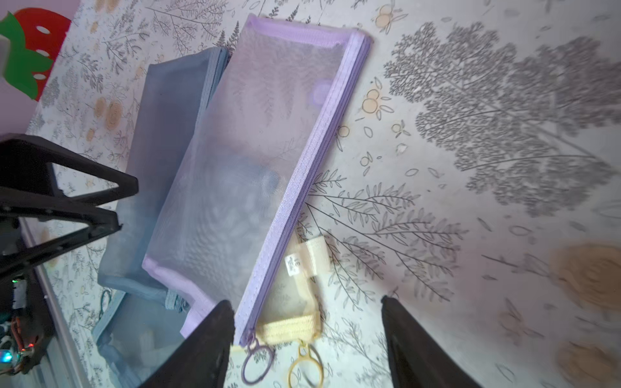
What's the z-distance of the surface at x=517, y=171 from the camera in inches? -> The camera is 4.7 inches from the surface at x=517, y=171.
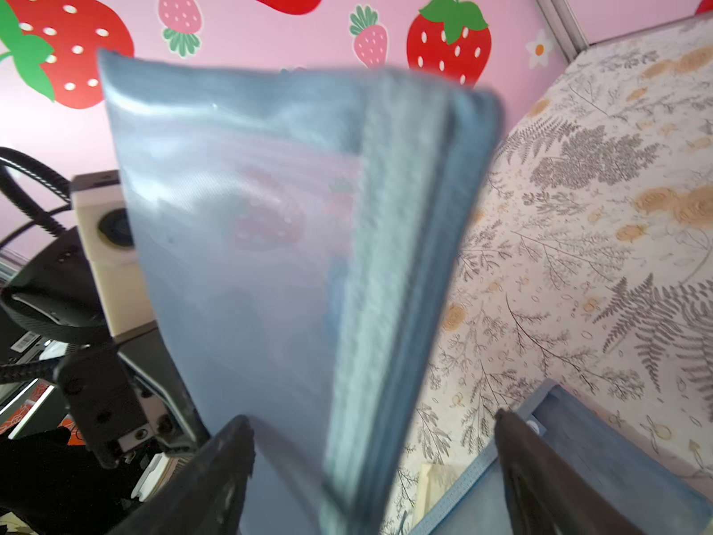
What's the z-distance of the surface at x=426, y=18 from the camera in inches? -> The camera is 21.2 inches from the surface at x=426, y=18.
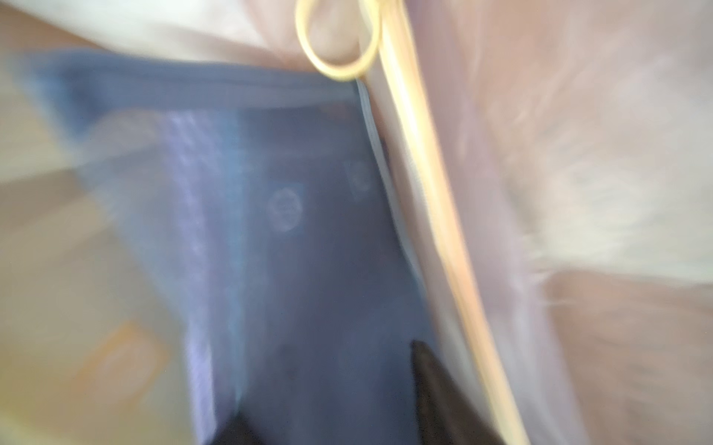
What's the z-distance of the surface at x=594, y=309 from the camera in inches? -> The camera is 4.6 inches from the surface at x=594, y=309.
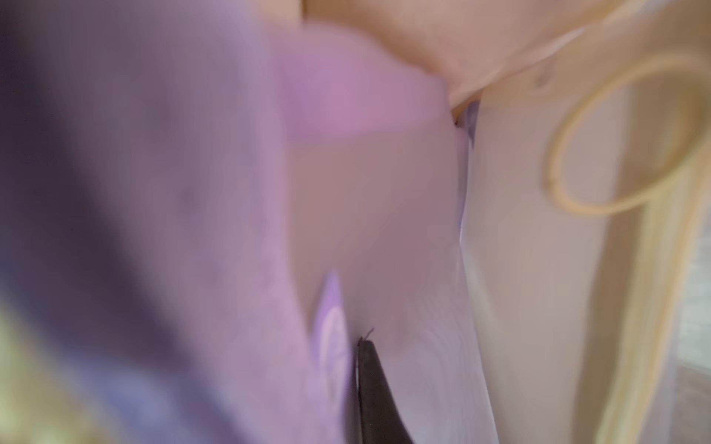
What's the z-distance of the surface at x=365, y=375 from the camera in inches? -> The camera is 3.0 inches from the surface at x=365, y=375.
